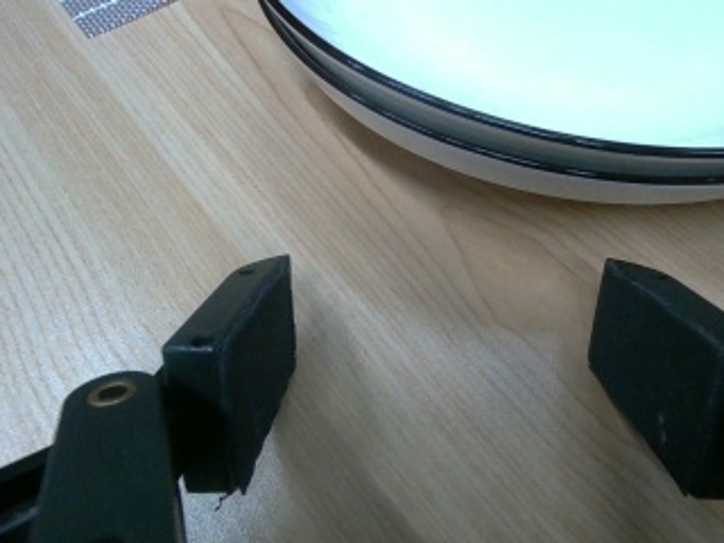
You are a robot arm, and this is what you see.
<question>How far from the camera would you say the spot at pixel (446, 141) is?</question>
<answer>0.092 m</answer>
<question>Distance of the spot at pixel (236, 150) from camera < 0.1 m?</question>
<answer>no</answer>
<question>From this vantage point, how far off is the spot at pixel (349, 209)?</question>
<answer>0.125 m</answer>
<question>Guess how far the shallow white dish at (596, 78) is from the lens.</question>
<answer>0.131 m</answer>
